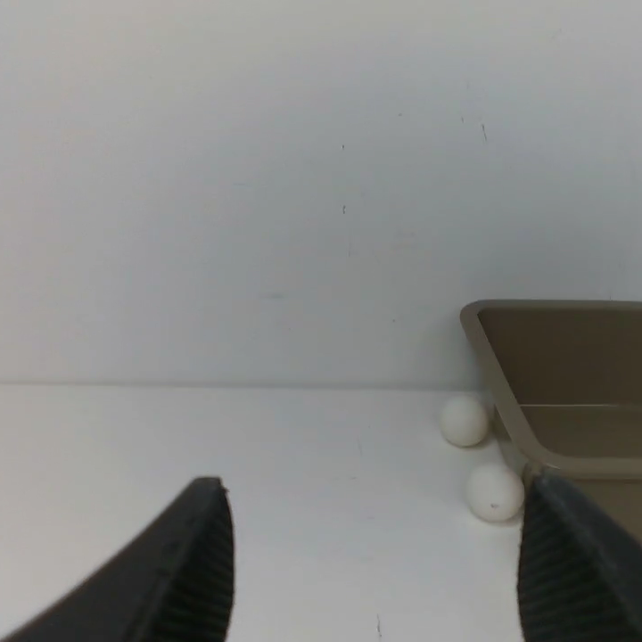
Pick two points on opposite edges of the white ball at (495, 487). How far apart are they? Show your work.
Physical size ≈ 3.9 cm
Endpoints: (495, 463), (495, 521)
Size in pixels = 521 - 463 = 58 px
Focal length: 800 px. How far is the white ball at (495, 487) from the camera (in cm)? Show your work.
Depth = focal length * physical size / size in pixels = 800 * 3.9 / 58 = 53.8 cm
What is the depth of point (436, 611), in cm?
49.5
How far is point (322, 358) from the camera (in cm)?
70.2
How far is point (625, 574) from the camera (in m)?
0.086
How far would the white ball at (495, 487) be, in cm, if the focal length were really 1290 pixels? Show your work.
Depth = focal length * physical size / size in pixels = 1290 * 3.9 / 58 = 86.7 cm
